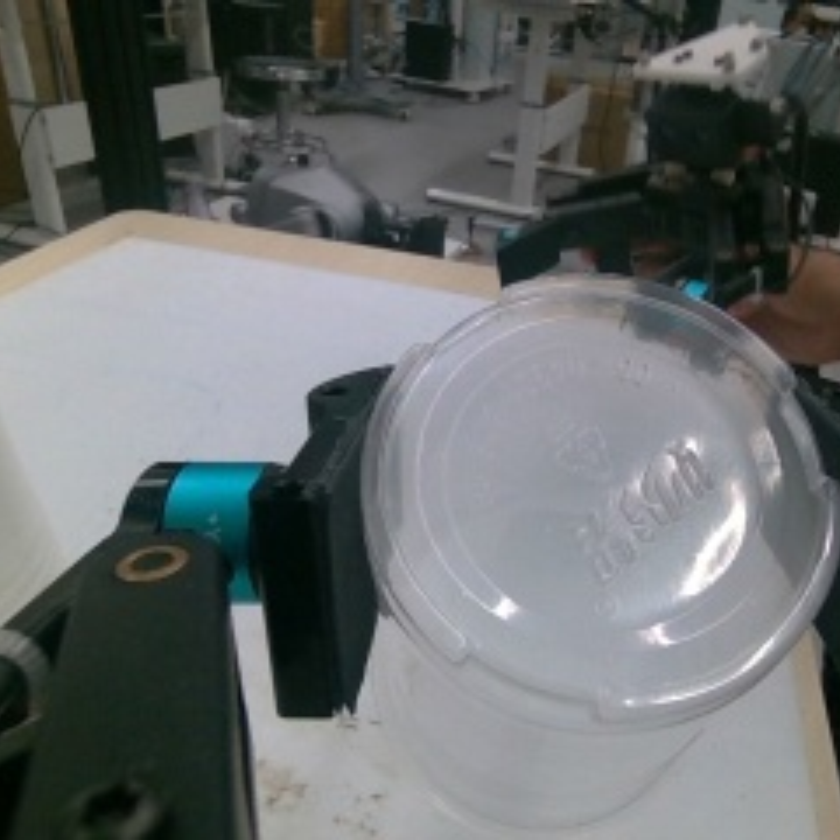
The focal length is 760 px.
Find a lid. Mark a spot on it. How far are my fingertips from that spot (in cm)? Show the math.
Where the fingertips would meet: at (579, 470), depth ≈ 11.4 cm
Lid: at (603, 498), depth ≈ 9.3 cm
Ahead = object depth − fingertip depth = 9.3 − 11.4 = -2.1 cm
Right of the fingertips ≈ 0.1 cm
Down from the fingertips ≈ 0.2 cm
Distance = √(ahead² + right² + down²) = √((-2.1)² + 0.1² + 0.2²) = 2.1 cm
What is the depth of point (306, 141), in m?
2.978
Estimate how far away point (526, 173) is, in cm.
265.1
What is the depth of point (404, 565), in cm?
8.6
